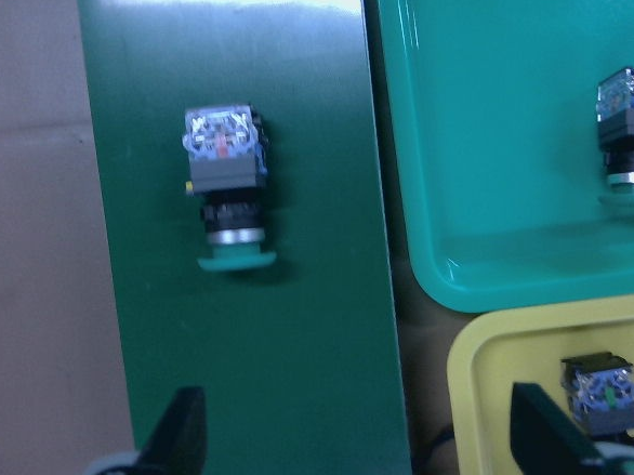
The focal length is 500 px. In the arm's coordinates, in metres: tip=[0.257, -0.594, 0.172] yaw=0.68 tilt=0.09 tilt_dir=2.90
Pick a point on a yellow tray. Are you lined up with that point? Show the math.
Yellow tray: pixel (509, 345)
Where the gripper would land: (353, 323)
Gap right in the image ≈ 0.102 m
Gap up in the image ≈ -0.031 m
Image right, in the arm's axes = (cos(yaw), sin(yaw)) = (cos(0.68), sin(0.68)) = (0.778, 0.629)
Image up, in the arm's axes = (-sin(yaw), cos(yaw)) = (-0.629, 0.778)
Move = gap right × image right + gap up × image up = 0.102 × (0.778, 0.629) + (-0.031) × (-0.629, 0.778) = (0.099, 0.040) m
Goal = tip + move = (0.257, -0.594) + (0.099, 0.040) = (0.356, -0.554) m
Distance to move = √(0.099² + 0.040²) = 0.107 m
Lined up (within 0.02 m)? 0.107 ≥ 0.02, so no
